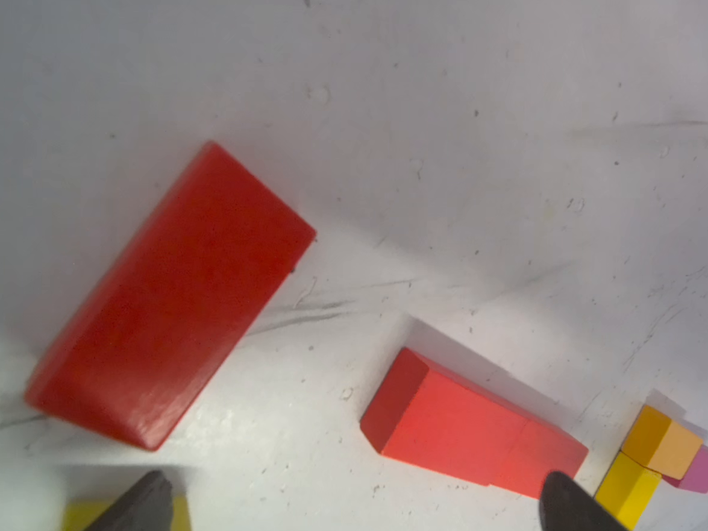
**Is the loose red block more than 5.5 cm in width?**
nope

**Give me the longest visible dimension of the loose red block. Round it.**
6 cm

